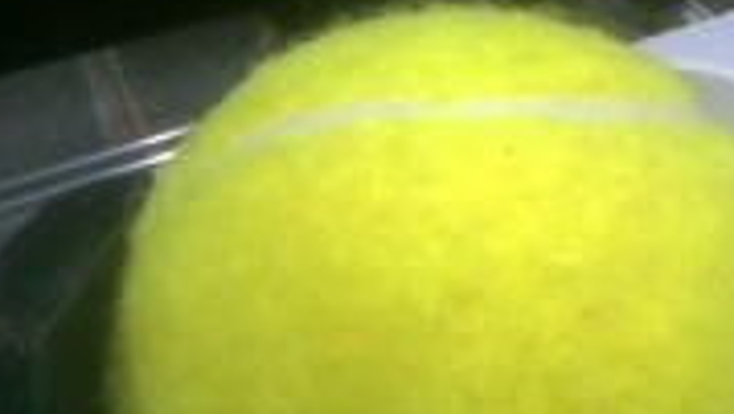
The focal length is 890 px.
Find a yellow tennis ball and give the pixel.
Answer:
[465, 334]

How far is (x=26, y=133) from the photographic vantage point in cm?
125.2

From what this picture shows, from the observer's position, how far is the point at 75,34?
1124mm

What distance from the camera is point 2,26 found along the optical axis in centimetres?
107.5

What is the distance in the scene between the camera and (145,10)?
1131mm

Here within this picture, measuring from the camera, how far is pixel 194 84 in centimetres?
132.3

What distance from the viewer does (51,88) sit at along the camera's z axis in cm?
131.4

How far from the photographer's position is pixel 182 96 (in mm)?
1306

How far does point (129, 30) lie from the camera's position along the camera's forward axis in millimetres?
1148
